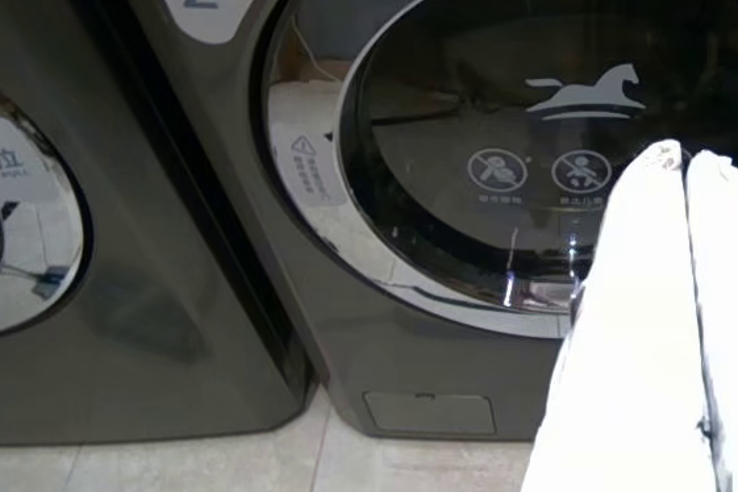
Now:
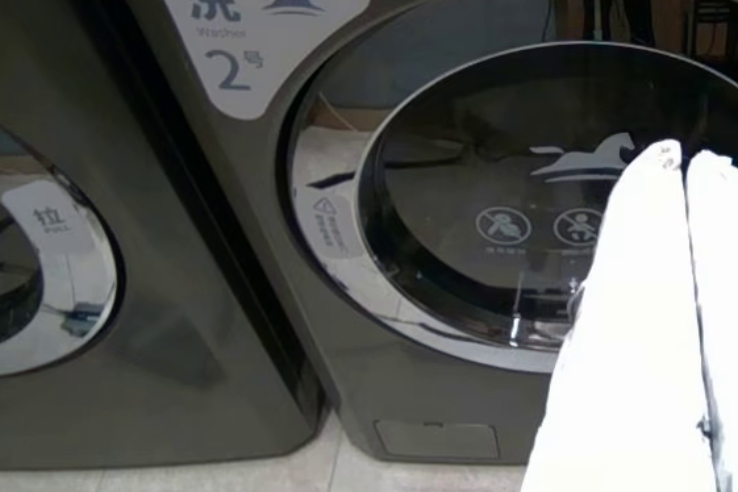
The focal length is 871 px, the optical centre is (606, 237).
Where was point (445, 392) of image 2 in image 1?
[437, 360]
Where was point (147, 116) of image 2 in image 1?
[110, 46]
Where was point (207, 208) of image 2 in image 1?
[179, 155]
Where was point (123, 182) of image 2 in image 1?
[85, 120]
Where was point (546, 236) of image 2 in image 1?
[544, 184]
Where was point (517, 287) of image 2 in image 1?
[511, 247]
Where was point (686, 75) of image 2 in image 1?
out of view
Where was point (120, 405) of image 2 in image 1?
[93, 375]
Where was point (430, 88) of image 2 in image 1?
[416, 8]
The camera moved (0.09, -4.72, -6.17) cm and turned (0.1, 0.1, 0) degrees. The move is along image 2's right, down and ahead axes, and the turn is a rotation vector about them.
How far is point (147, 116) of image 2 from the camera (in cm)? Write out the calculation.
In image 1: (110, 46)
Lens distortion: small
With the camera's turn undone = (110, 46) rotated by (-0.1, -0.1, 0) degrees = (108, 47)
Parallax in y = 47 - 116 = -69 px
Pixels from centre = 47 - 237 = -190 px
Depth = (focal length * move down - pixels from centre * move ahead) / parallax = (871 * (-4.72) - (-190) * (-6.17)) / (-69) = (-4111.12 - 1172.3) / (-69) = -5283.42 / (-69) = 76.6 cm
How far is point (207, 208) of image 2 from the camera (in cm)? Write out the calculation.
In image 1: (179, 155)
Lens distortion: small
With the camera's turn undone = (179, 155) rotated by (-0.1, -0.1, 0) degrees = (177, 156)
Parallax in y = 156 - 208 = -52 px
Pixels from centre = 156 - 237 = -81 px
Depth = (focal length * move down - pixels from centre * move ahead) / parallax = (871 * (-4.72) - (-81) * (-6.17)) / (-52) = (-4111.12 - 499.77) / (-52) = -4610.89 / (-52) = 88.7 cm
